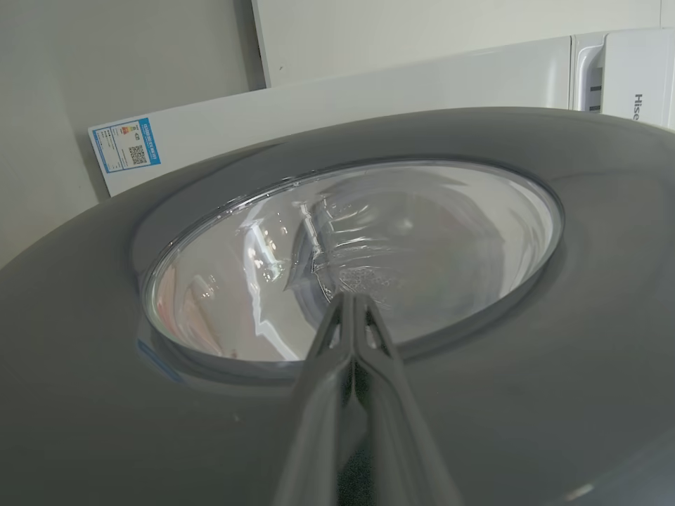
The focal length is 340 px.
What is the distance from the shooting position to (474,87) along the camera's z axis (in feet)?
1.290

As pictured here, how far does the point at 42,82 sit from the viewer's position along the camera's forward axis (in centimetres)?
53.2

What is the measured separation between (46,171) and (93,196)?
0.085 m

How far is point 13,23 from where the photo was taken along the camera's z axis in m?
0.495

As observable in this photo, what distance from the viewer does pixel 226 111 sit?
44.2cm

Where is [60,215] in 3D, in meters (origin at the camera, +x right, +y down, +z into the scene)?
(-0.400, -0.054, 0.517)

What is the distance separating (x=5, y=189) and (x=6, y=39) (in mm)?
215

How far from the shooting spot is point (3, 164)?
1.513 ft

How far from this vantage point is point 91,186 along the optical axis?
1.639 ft

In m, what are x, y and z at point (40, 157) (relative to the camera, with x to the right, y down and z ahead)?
(-0.422, -0.137, 0.510)

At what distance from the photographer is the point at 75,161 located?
20.12 inches

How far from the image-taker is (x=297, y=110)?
1.403ft

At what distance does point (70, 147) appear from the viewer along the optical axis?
509 mm

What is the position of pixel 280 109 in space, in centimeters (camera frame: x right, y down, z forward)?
(-6.7, -17.2, 43.1)
